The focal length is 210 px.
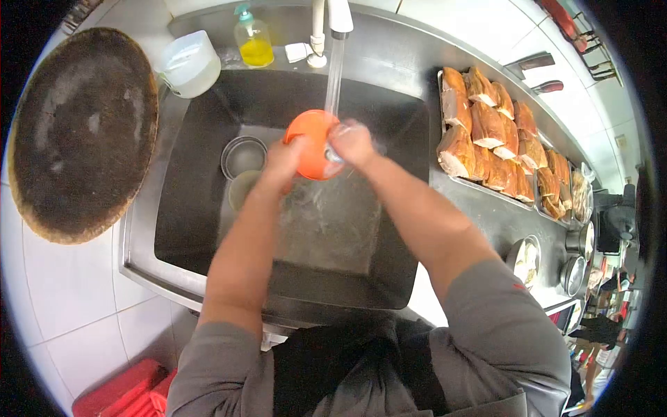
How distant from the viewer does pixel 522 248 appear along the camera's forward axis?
14.32 inches

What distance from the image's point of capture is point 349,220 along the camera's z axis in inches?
28.69

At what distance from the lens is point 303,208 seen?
72.8 centimetres

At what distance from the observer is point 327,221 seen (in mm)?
730

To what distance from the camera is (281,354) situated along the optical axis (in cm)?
33.8

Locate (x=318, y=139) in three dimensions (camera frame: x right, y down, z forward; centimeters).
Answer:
(-1.6, -14.7, 40.5)

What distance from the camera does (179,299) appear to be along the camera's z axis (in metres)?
0.378

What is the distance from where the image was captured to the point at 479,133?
363mm

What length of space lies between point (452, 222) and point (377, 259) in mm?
495

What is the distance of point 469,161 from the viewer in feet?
1.065

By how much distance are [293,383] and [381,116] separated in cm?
69.7

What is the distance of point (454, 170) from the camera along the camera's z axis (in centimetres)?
35.4

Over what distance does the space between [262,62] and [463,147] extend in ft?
1.621

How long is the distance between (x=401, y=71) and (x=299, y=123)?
0.336m

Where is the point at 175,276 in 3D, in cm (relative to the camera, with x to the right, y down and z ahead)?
(-33.6, 13.9, 37.5)

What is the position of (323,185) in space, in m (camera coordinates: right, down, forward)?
(-0.010, -0.094, 0.726)
